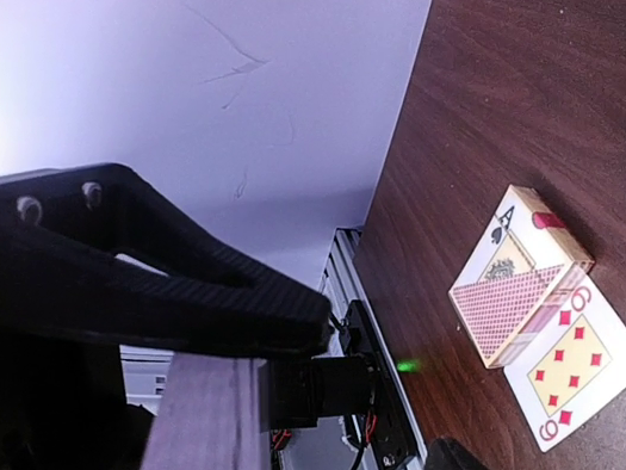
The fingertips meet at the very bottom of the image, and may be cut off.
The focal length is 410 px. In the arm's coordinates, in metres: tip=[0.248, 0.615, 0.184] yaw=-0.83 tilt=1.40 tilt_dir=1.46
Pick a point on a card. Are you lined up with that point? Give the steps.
Card: pixel (584, 358)
Where the gripper would land if lowered vertically: (307, 464)
Offset right in the image ≈ -0.034 m, ignoring height (the point only appears right of the landing spot because of the viewpoint)
Offset up in the image ≈ 0.026 m
Image right, in the arm's axes = (cos(yaw), sin(yaw)) = (cos(-0.83), sin(-0.83)) = (0.675, -0.738)
Image up, in the arm's axes = (-sin(yaw), cos(yaw)) = (0.738, 0.675)
Move = offset right · image right + offset up · image up = -0.034 · (0.675, -0.738) + 0.026 · (0.738, 0.675) = (-0.004, 0.043) m
Target = tip + move = (0.248, 0.615) + (-0.004, 0.043) = (0.244, 0.658) m
Distance to move = √((-0.004)² + 0.043²) = 0.043 m
Lined up (within 0.02 m)? 0.043 ≥ 0.02, so no
